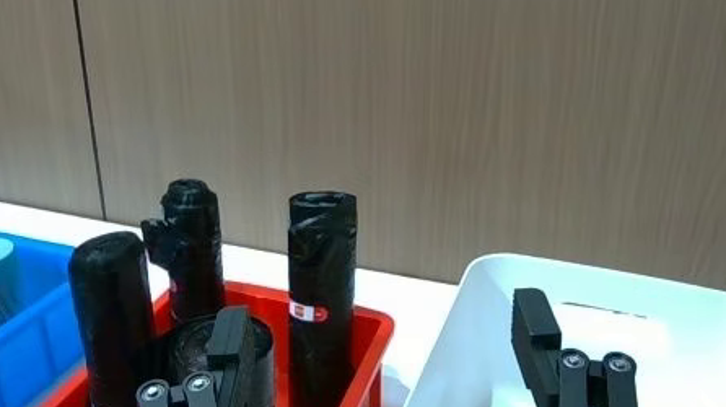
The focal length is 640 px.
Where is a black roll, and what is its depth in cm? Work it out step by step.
Location: (323, 233)
Edge pixels: (290, 310), (352, 310)
Size in pixels = 352 - 290 = 62 px
Real size ≈ 4.1 cm
Distance = focal length × real size / size in pixels = 640 × 4.1 / 62 = 42.3 cm
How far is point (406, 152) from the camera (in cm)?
60.3
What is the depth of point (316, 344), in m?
0.424
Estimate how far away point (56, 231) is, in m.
0.718
